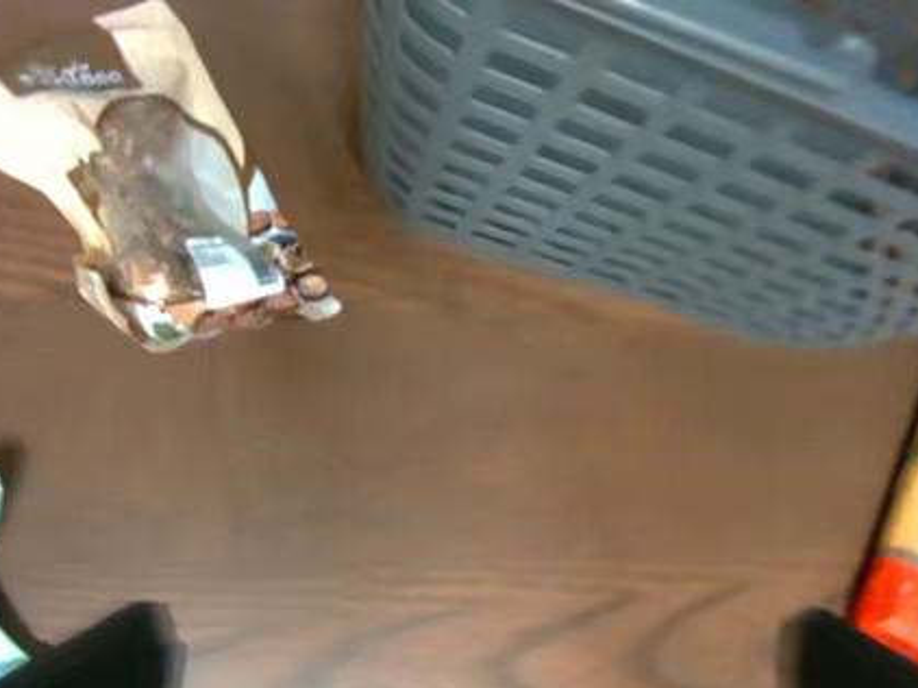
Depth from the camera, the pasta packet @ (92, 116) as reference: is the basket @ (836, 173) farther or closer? closer
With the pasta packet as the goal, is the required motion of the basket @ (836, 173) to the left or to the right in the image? left
